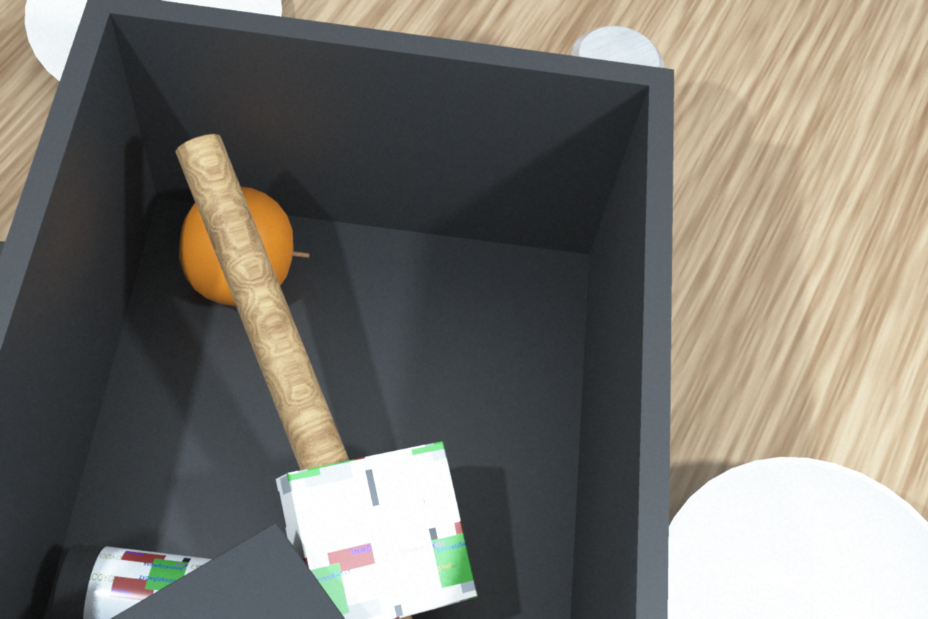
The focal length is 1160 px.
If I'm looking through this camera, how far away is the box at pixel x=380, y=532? 56.5 centimetres
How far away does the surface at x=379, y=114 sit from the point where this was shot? 63.3 centimetres
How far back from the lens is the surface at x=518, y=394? 68.7 centimetres
